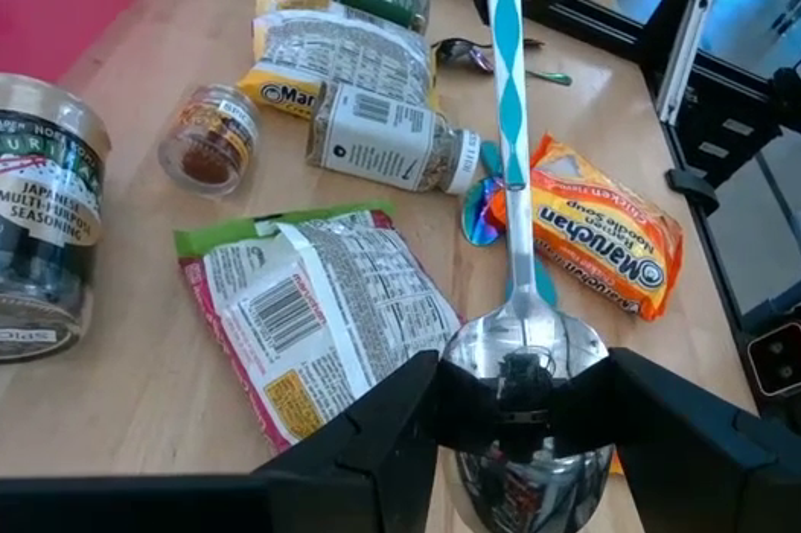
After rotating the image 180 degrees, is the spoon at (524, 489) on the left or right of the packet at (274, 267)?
left

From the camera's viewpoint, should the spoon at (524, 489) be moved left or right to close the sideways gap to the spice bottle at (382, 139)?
left

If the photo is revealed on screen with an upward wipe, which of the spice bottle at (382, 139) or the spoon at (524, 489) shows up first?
the spoon

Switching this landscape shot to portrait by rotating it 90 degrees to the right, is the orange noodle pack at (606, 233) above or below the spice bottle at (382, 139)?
below

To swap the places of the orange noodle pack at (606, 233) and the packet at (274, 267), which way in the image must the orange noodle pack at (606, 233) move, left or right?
left

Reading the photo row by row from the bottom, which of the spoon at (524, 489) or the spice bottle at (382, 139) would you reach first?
the spoon

